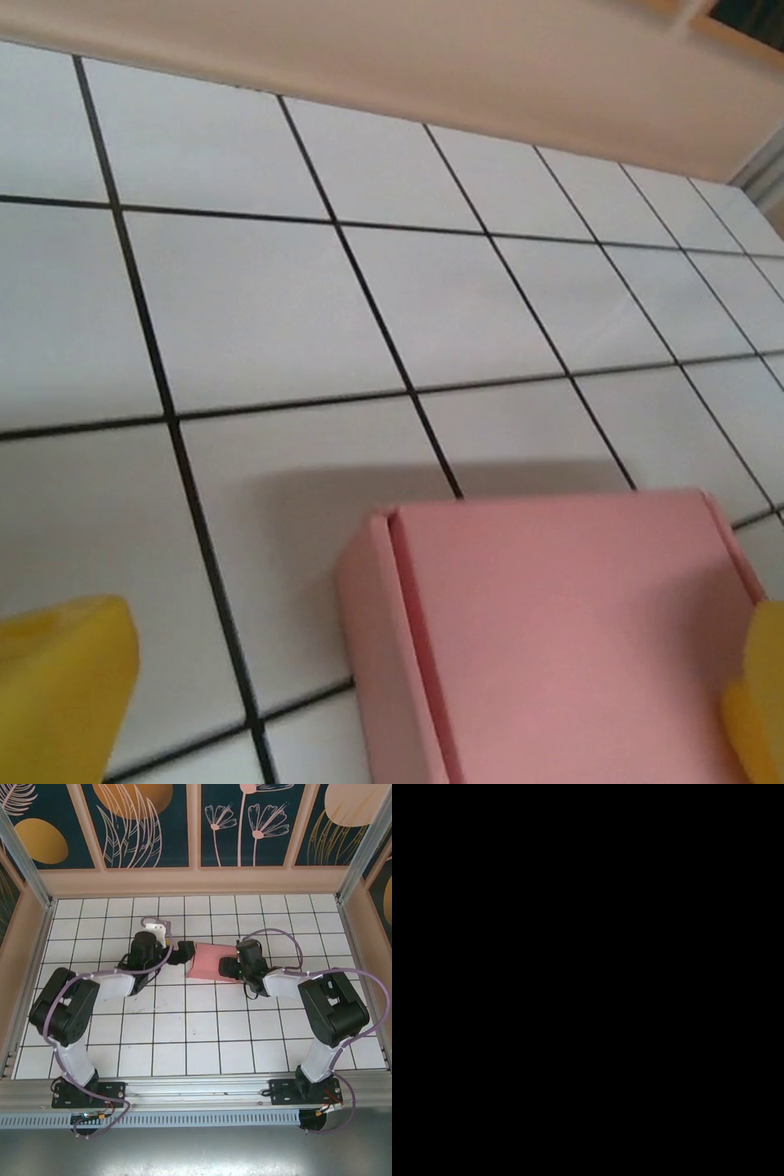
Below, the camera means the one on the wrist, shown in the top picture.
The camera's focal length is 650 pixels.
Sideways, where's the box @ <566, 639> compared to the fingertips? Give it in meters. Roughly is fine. Approximately 0.04 m to the right.
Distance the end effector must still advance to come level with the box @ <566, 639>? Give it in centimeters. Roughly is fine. Something like 7 cm.
